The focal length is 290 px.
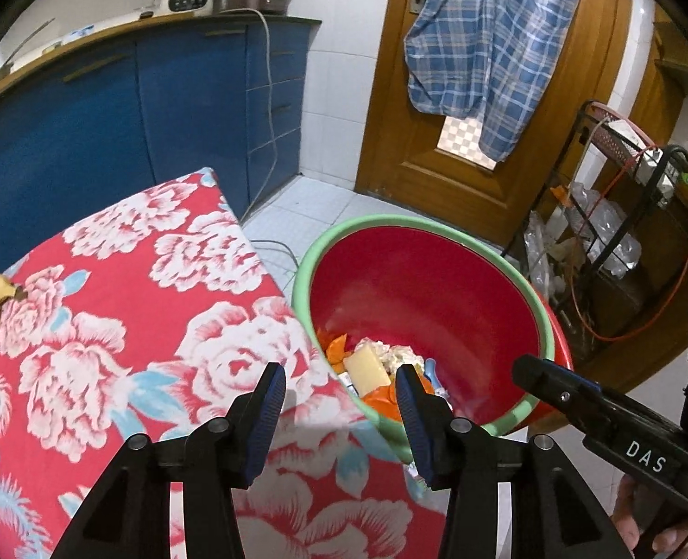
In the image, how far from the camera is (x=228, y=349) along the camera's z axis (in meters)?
0.171

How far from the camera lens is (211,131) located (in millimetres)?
692

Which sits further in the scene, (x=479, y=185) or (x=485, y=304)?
(x=479, y=185)

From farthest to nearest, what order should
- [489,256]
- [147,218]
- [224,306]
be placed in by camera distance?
1. [489,256]
2. [147,218]
3. [224,306]

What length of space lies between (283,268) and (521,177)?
990 millimetres

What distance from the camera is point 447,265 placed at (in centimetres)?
34.0

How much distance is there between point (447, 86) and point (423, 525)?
3.741 ft

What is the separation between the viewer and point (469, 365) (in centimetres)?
36.1

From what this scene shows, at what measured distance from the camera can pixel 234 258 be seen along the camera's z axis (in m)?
0.222

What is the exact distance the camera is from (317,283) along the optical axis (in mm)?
268

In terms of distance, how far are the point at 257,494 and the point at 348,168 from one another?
130.5 cm

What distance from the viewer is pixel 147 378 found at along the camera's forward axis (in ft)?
0.478

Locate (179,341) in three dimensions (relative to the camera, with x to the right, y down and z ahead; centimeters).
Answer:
(-11.2, 4.1, 16.8)

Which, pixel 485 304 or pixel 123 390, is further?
pixel 485 304

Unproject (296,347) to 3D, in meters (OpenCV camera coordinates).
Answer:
(-0.031, 0.044, 0.178)

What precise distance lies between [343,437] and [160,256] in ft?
0.682

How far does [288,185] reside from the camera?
1.289 meters
